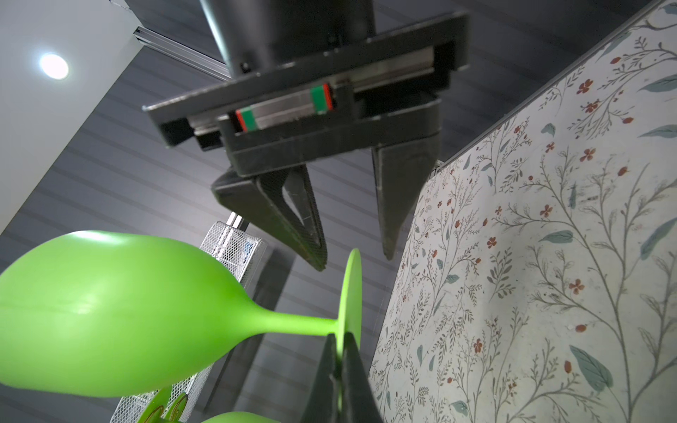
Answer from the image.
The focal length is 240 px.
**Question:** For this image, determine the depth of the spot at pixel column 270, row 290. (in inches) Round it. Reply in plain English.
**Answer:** 25 inches or so.

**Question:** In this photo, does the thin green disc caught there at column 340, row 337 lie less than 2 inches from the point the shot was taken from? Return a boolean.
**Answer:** False

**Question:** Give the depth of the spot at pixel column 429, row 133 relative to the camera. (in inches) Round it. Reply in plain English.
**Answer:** Its depth is about 3 inches.

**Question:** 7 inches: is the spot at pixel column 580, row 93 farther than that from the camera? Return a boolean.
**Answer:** True

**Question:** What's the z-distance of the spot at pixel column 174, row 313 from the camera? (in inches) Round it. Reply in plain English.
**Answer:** Looks like 4 inches.

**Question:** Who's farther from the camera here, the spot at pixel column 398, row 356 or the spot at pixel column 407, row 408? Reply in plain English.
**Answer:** Looks like the spot at pixel column 398, row 356.

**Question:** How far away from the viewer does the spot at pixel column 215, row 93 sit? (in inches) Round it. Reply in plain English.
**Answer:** 3 inches or so.

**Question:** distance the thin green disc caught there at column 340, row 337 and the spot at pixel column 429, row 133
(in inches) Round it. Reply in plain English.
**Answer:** About 3 inches, straight-line.

